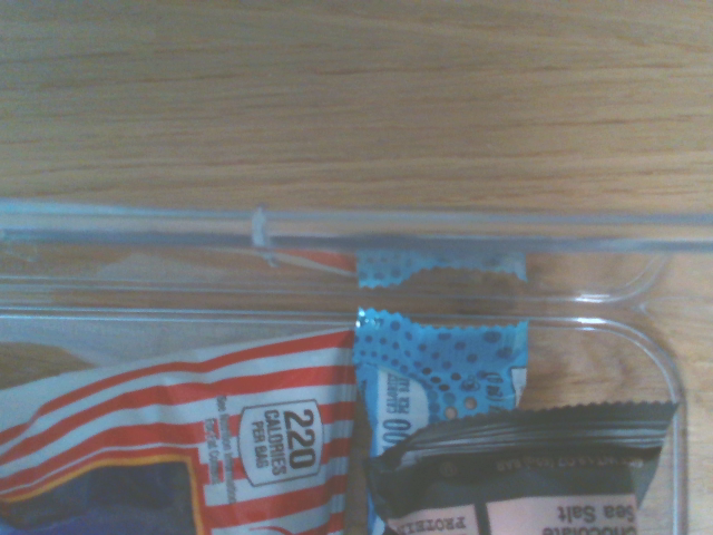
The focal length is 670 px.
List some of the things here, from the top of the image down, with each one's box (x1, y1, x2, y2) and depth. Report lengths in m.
clear plastic container: [0, 203, 713, 535]; 0.173 m
blue snack bar wrapper: [353, 309, 528, 457]; 0.155 m
red striped snack bag: [0, 331, 355, 535]; 0.140 m

